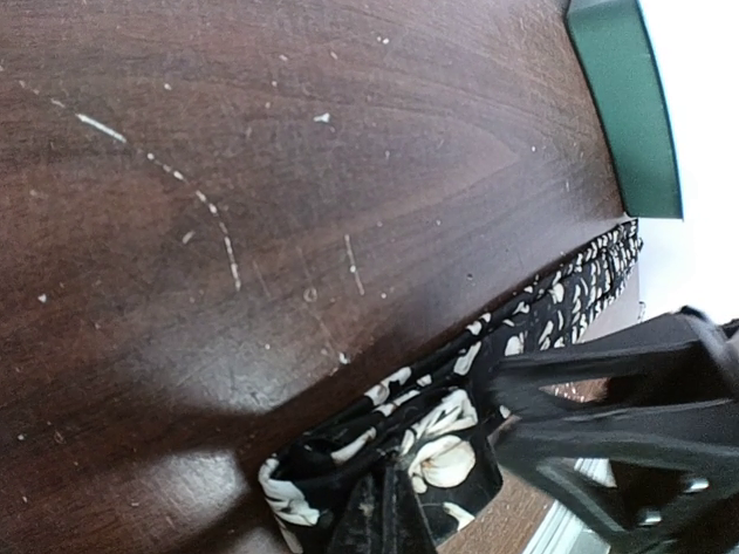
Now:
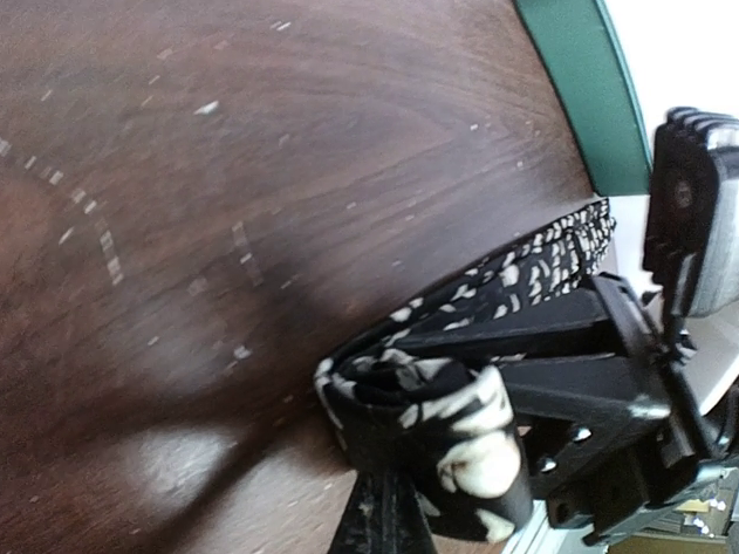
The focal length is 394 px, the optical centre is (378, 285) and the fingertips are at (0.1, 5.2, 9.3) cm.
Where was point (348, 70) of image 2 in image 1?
[437, 89]
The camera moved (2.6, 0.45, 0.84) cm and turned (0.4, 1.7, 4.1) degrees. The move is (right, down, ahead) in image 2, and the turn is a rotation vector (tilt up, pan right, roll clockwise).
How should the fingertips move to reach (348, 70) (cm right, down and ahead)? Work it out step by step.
Same point in image 1: (437, 89)
Lens distortion: too large to triangulate
Estimated depth ~ 13.9 cm
Right of the camera ~ -1.2 cm
Down from the camera ~ -8.4 cm
From the fingertips = (right, down, depth) - fingertips = (-1.2, -8.4, 13.9) - (0.1, 5.2, 9.3) = (-1.3, -13.6, 4.6) cm
Would the fingertips close on that exact spot? no
